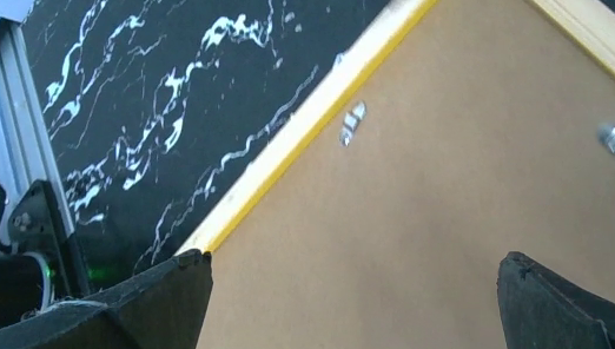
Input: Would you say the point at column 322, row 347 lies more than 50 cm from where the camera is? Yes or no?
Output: no
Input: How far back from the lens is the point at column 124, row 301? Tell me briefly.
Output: Roughly 10.5 cm from the viewpoint.
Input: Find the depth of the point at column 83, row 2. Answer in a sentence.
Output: The point at column 83, row 2 sits about 49.0 cm away.
